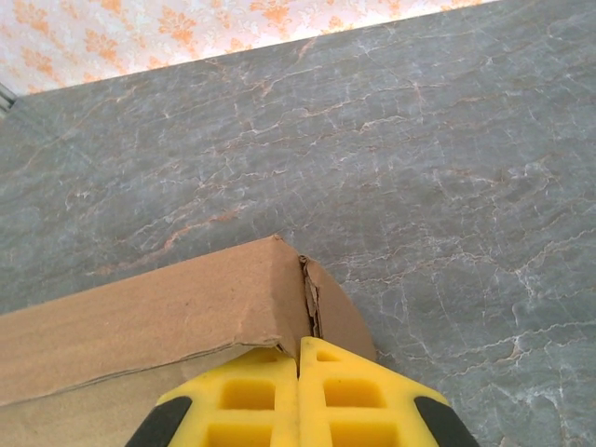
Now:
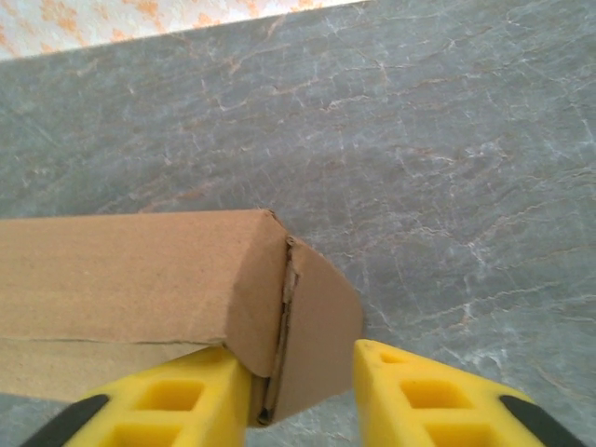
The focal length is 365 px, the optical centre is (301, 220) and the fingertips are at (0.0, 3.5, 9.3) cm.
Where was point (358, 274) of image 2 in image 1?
[396, 301]
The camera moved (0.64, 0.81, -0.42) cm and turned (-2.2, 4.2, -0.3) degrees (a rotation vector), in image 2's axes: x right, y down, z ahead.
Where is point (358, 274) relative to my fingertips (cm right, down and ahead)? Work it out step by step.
Match in image 1: (396, 301)
Lens distortion: small
Corrected for the turn = (396, 301) rotated by (2.2, -4.2, 0.3) degrees = (367, 286)
Disparity in y = 286 - 274 = 12 px
Pixels from centre = 286 - 220 = 66 px
Depth = (focal length × move down - pixels from centre × move ahead) / disparity = (365 × 0.81 - 66 × (-0.42)) / 12 = (295.65 - (-27.72)) / 12 = 323.37 / 12 = 26.9 cm
Right of the camera = (x - centre x) × depth / focal length = (358 - 301) × 26.9 / 365 = 4.2 cm
Down from the camera = (y - centre y) × depth / focal length = (274 - 220) × 26.9 / 365 = 4.0 cm
Offset = (right, down, depth) - fingertips = (4.2, 4.0, 26.9) - (0.0, 3.5, 9.3) = (4.2, 0.5, 17.6) cm
Between the fingers? no
